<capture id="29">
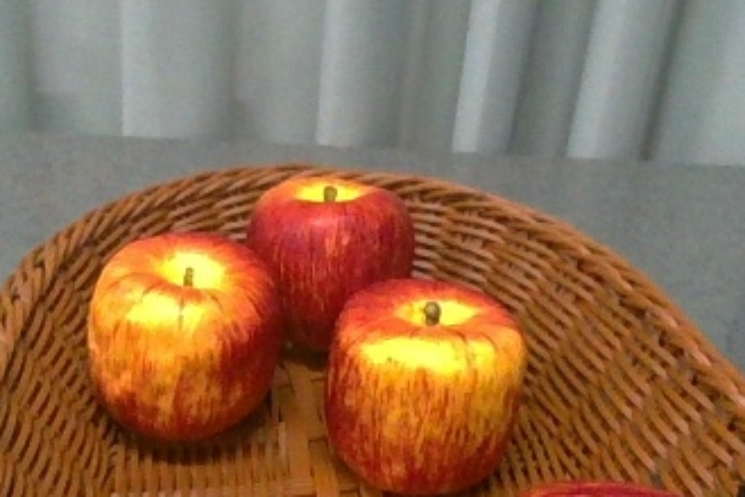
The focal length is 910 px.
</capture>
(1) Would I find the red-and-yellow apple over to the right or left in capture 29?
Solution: Left
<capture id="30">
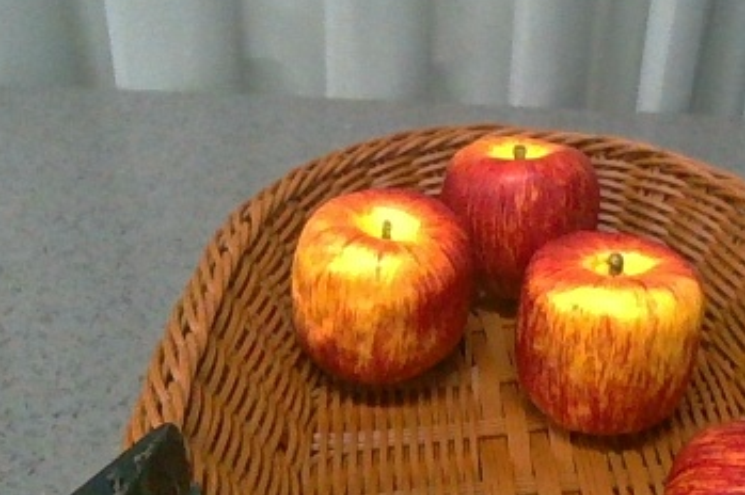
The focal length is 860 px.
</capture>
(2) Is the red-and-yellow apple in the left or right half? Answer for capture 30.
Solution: Right
